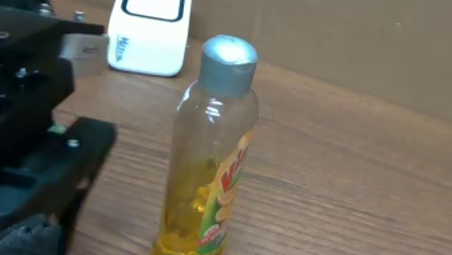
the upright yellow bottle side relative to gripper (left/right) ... left
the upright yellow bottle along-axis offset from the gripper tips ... 13.3 cm
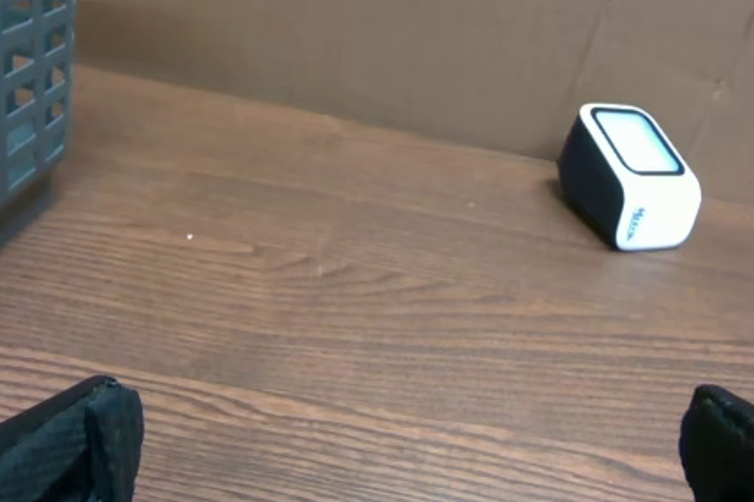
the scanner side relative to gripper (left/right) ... right
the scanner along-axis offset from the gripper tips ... 37.0 cm
